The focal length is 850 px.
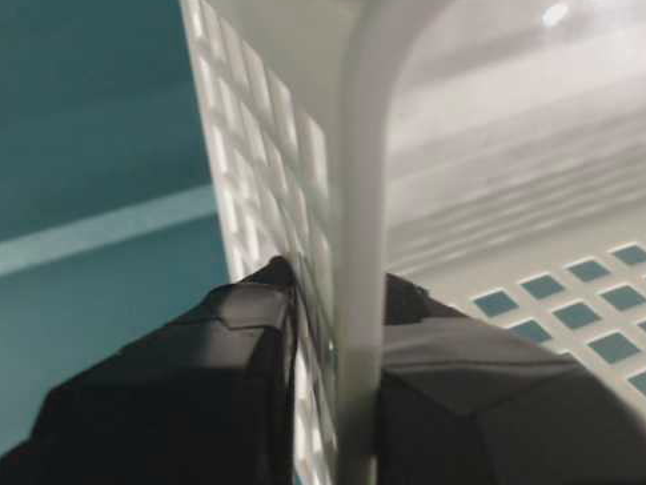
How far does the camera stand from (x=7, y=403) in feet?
1.15

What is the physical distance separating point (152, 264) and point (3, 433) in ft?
0.31

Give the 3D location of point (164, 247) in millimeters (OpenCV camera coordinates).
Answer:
(-65, 2, 350)

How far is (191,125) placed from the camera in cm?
33.2

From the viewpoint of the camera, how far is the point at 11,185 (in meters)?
0.32

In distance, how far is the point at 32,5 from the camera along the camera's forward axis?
29.2cm

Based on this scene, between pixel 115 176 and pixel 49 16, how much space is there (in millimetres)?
65

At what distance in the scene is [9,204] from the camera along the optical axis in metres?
0.32

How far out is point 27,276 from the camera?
0.33 metres

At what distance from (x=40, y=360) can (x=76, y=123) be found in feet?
0.33

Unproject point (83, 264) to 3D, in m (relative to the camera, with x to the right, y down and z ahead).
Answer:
(-0.095, 0.009, 0.339)

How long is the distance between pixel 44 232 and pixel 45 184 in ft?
0.06

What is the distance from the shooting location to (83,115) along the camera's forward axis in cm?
31.4

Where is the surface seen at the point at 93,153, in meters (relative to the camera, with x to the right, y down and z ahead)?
(-0.086, -0.033, 0.322)

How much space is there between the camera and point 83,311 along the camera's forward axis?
34.8 centimetres

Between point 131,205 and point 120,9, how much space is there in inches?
3.00

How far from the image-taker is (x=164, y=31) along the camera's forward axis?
0.31 m
